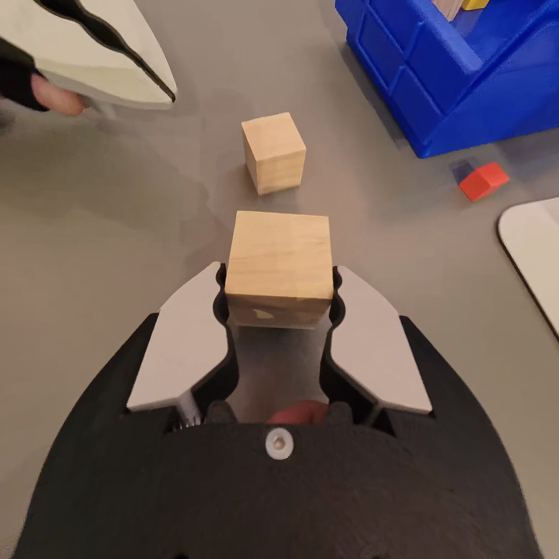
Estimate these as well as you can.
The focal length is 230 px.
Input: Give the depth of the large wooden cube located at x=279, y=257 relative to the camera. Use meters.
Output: Approx. 0.116 meters.
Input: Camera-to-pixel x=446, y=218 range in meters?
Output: Approx. 0.203 meters.
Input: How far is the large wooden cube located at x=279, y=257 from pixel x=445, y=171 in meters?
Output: Approx. 0.206 meters.
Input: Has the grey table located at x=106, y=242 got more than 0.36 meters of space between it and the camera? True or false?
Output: False.
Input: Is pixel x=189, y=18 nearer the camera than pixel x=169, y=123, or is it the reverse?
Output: Pixel x=169, y=123.
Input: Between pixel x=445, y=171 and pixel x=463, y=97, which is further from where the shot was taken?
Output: Pixel x=445, y=171.
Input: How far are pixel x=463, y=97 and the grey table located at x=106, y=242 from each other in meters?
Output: Approx. 0.277 meters.
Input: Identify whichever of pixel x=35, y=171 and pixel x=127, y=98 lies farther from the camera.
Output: Pixel x=35, y=171.
